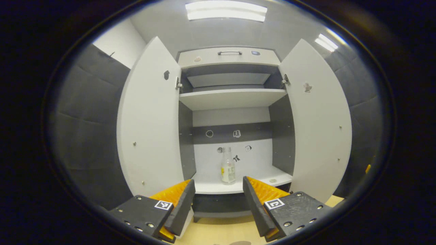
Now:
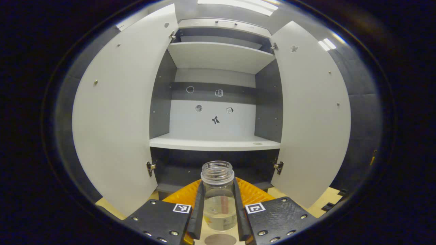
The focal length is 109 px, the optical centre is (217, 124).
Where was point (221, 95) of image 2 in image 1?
[239, 135]
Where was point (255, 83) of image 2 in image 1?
[270, 115]
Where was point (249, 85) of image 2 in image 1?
[263, 120]
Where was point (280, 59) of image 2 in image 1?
[292, 95]
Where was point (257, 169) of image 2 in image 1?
hidden
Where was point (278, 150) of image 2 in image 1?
[289, 184]
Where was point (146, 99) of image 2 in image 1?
[176, 165]
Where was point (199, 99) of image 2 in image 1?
[219, 141]
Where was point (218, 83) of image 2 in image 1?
[234, 123]
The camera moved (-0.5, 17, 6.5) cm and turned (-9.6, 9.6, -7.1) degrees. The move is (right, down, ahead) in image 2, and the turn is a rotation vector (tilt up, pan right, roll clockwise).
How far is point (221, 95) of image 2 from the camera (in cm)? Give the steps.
Match in image 1: (239, 135)
Lens distortion: too large to triangulate
Depth ≈ 62.9 cm
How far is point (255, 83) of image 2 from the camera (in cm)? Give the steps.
Match in image 1: (270, 115)
Lens distortion: too large to triangulate
Depth ≈ 64.4 cm
